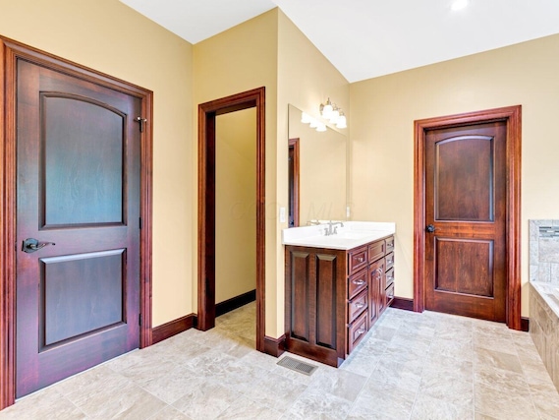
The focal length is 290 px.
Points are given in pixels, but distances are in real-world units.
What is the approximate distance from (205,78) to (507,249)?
3373 mm

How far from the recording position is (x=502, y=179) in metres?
2.89

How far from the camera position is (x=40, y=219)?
6.35ft

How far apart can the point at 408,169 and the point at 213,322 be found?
104 inches

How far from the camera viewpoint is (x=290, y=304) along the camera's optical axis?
2.40m

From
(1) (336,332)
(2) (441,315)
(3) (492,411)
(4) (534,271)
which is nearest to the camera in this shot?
(3) (492,411)

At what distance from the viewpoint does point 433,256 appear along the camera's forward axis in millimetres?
3238

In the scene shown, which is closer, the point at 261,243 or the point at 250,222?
the point at 261,243

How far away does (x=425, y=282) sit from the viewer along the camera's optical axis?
328cm

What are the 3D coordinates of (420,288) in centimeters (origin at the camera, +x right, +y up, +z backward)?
(159, -88, -324)

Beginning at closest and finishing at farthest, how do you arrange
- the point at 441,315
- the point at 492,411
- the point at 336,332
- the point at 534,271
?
the point at 492,411, the point at 336,332, the point at 534,271, the point at 441,315

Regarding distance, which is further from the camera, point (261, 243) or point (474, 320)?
point (474, 320)

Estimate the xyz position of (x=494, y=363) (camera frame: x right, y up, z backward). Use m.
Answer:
(1.62, -1.15, -2.15)

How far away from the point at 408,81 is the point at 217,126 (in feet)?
7.25

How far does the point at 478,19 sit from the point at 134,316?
3769 mm

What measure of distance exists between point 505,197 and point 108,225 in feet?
11.9

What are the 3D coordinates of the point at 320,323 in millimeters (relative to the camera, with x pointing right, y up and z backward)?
(320, -866, -2242)

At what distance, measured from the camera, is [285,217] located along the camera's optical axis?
2436 mm

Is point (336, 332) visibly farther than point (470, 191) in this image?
No

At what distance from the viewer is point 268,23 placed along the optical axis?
7.80 ft

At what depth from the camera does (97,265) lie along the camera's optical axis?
2.22 m

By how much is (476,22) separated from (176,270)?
11.2 feet

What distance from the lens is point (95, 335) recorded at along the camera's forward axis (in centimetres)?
220
